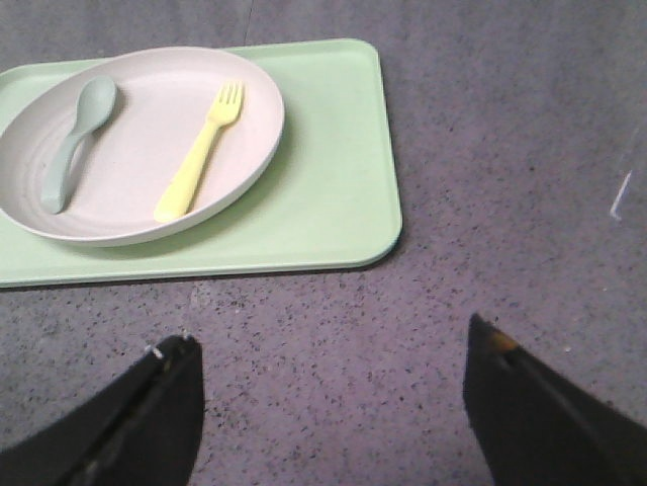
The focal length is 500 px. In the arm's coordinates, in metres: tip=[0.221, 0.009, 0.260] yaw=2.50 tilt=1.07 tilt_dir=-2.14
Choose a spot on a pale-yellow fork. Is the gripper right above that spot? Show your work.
Pale-yellow fork: pixel (199, 152)
Where the gripper would land: below the picture
Offset right in the picture ≈ -0.118 m
Offset up in the picture ≈ 0.253 m
Picture right, in the arm's axes = (cos(yaw), sin(yaw)) = (cos(2.50), sin(2.50)) = (-0.801, 0.598)
Picture up, in the arm's axes = (-sin(yaw), cos(yaw)) = (-0.598, -0.801)
Move = offset right × picture right + offset up × picture up = -0.118 × (-0.801, 0.598) + 0.253 × (-0.598, -0.801) = (-0.057, -0.273) m
Goal = tip + move = (0.221, 0.009) + (-0.057, -0.273) = (0.164, -0.264) m
Distance to move = √((-0.057)² + (-0.273)²) = 0.279 m
Lined up (within 0.02 m)? 0.279 ≥ 0.02, so no
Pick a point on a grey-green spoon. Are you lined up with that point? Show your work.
Grey-green spoon: pixel (75, 141)
Where the gripper would land: below the picture
Offset right in the picture ≈ -0.218 m
Offset up in the picture ≈ 0.265 m
Picture right, in the arm's axes = (cos(yaw), sin(yaw)) = (cos(2.50), sin(2.50)) = (-0.801, 0.598)
Picture up, in the arm's axes = (-sin(yaw), cos(yaw)) = (-0.598, -0.801)
Move = offset right × picture right + offset up × picture up = -0.218 × (-0.801, 0.598) + 0.265 × (-0.598, -0.801) = (0.016, -0.343) m
Goal = tip + move = (0.221, 0.009) + (0.016, -0.343) = (0.237, -0.334) m
Distance to move = √(0.016² + (-0.343)²) = 0.343 m
Lined up (within 0.02 m)? 0.343 ≥ 0.02, so no
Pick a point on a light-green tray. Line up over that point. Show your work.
Light-green tray: pixel (335, 192)
Where the gripper would land: below the picture
Offset right in the picture ≈ -0.013 m
Offset up in the picture ≈ 0.203 m
Picture right, in the arm's axes = (cos(yaw), sin(yaw)) = (cos(2.50), sin(2.50)) = (-0.801, 0.598)
Picture up, in the arm's axes = (-sin(yaw), cos(yaw)) = (-0.598, -0.801)
Move = offset right × picture right + offset up × picture up = -0.013 × (-0.801, 0.598) + 0.203 × (-0.598, -0.801) = (-0.111, -0.170) m
Goal = tip + move = (0.221, 0.009) + (-0.111, -0.170) = (0.110, -0.161) m
Distance to move = √((-0.111)² + (-0.170)²) = 0.203 m
Lined up to begin with (within 0.02 m)? 0.203 ≥ 0.02, so no
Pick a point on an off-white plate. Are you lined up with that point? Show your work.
Off-white plate: pixel (142, 141)
Where the gripper would land: below the picture
Offset right in the picture ≈ -0.172 m
Offset up in the picture ≈ 0.277 m
Picture right, in the arm's axes = (cos(yaw), sin(yaw)) = (cos(2.50), sin(2.50)) = (-0.801, 0.598)
Picture up, in the arm's axes = (-sin(yaw), cos(yaw)) = (-0.598, -0.801)
Move = offset right × picture right + offset up × picture up = -0.172 × (-0.801, 0.598) + 0.277 × (-0.598, -0.801) = (-0.028, -0.325) m
Goal = tip + move = (0.221, 0.009) + (-0.028, -0.325) = (0.193, -0.316) m
Distance to move = √((-0.028)² + (-0.325)²) = 0.326 m
Lined up (within 0.02 m)? 0.326 ≥ 0.02, so no
